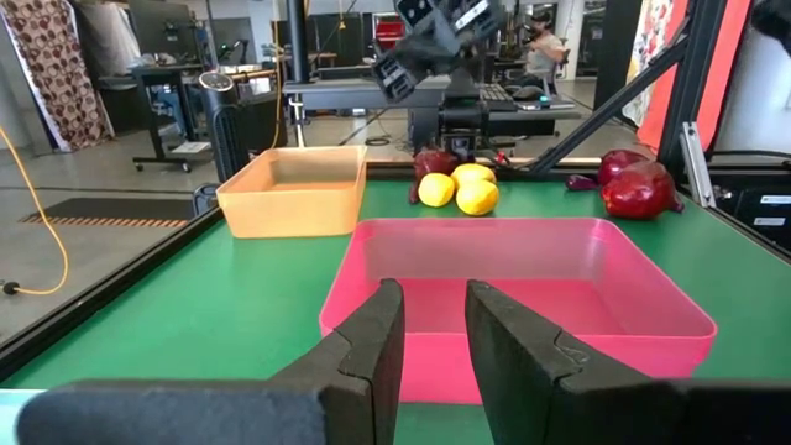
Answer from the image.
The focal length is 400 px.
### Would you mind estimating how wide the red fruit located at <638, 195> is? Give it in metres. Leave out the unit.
0.098

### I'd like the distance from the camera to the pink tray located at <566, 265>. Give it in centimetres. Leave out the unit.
42.1

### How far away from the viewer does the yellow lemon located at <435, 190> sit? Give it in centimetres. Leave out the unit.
62.0

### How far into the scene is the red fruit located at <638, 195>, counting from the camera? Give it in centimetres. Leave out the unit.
54.7

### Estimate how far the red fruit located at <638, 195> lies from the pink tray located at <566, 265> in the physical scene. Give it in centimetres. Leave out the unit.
21.5

